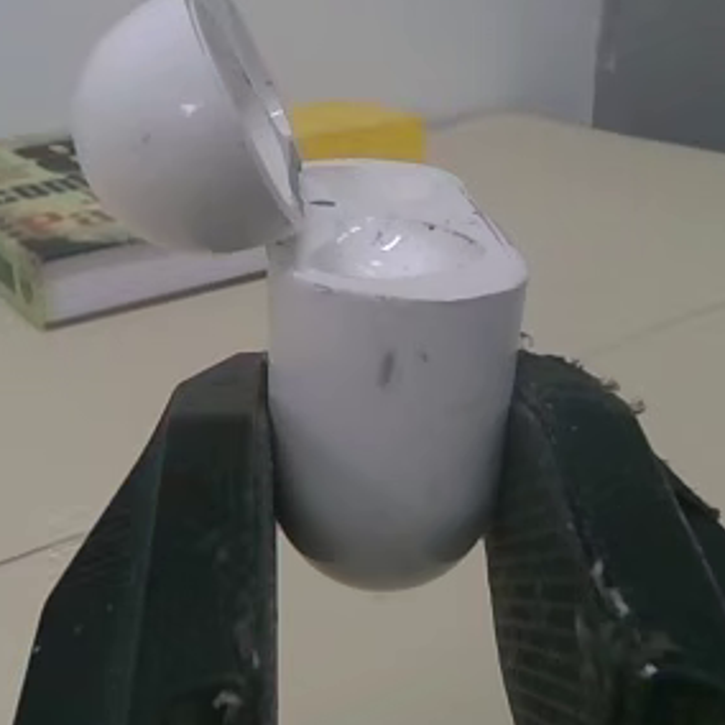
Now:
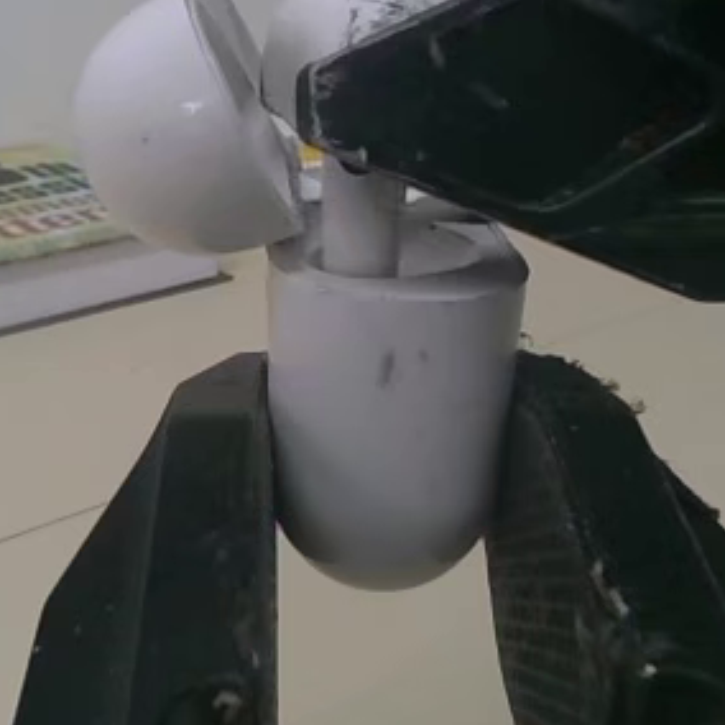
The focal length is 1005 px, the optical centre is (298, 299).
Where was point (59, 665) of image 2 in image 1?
on the gripper
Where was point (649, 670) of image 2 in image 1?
on the gripper
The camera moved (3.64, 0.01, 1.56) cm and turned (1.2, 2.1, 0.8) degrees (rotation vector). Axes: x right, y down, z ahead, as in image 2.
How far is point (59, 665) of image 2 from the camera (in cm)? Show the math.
Same point in image 1: it moves with the camera, so can't triangulate
Estimated depth: about 6.1 cm
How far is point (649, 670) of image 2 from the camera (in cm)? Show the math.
Same point in image 1: it moves with the camera, so can't triangulate
Estimated depth: about 5.9 cm
